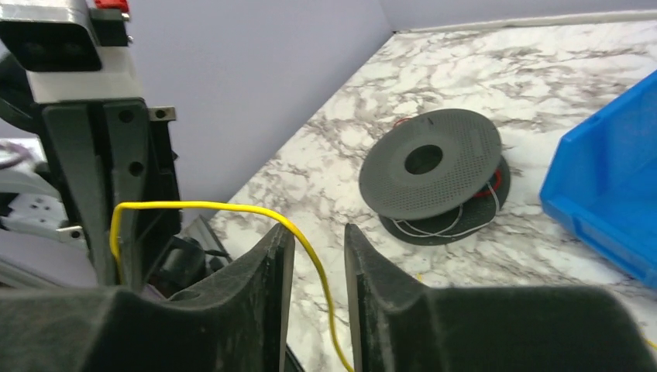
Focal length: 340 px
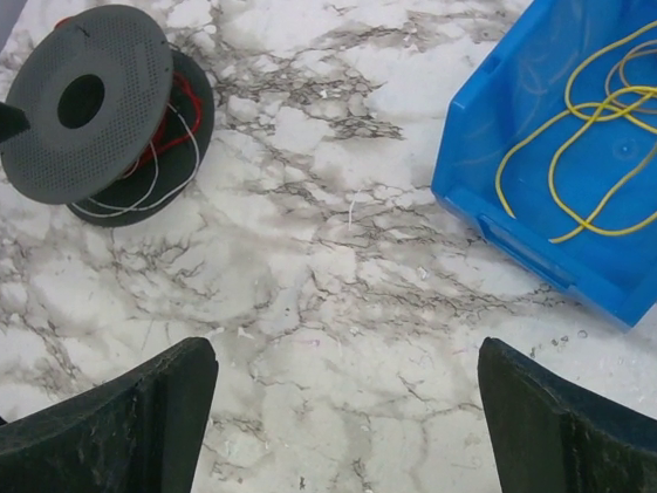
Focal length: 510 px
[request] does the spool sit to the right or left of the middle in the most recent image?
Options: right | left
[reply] left
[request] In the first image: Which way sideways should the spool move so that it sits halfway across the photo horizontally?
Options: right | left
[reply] left
